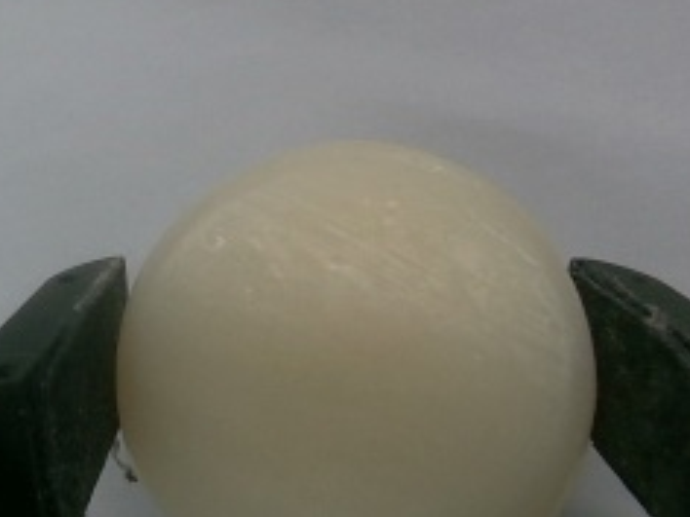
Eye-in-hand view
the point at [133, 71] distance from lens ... 0.12 metres
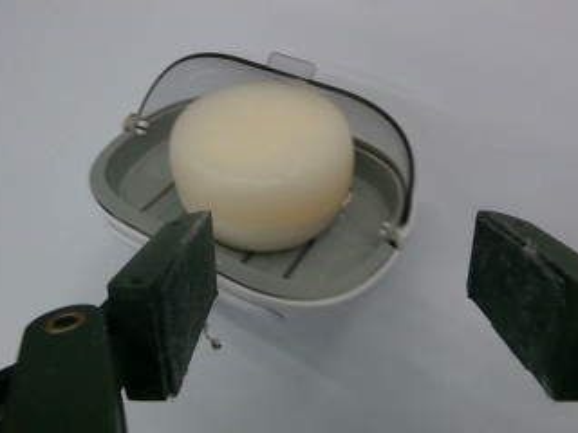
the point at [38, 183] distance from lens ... 0.25 metres
